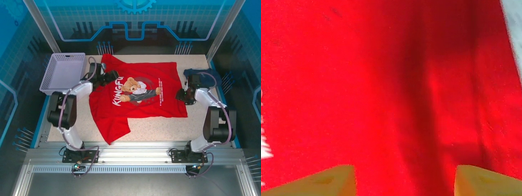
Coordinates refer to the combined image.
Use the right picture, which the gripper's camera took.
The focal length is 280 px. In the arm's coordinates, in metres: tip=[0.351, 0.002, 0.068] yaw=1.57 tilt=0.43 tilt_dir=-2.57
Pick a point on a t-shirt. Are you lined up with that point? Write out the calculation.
T-shirt: at (349, 8)
Where the gripper would land: (430, 130)
Error right in the image ≈ -0.041 m
Error up in the image ≈ 0.064 m
Image right, in the arm's axes = (cos(yaw), sin(yaw)) = (cos(1.57), sin(1.57)) = (0.001, 1.000)
Image up, in the arm's axes = (-sin(yaw), cos(yaw)) = (-1.000, 0.001)
Move = error right × image right + error up × image up = -0.041 × (0.001, 1.000) + 0.064 × (-1.000, 0.001) = (-0.064, -0.041) m
Target = tip + move = (0.351, 0.002) + (-0.064, -0.041) = (0.287, -0.039) m
Length of the move = √((-0.064)² + (-0.041)²) = 0.076 m
Lined up (within 0.02 m)? 0.076 ≥ 0.02, so no
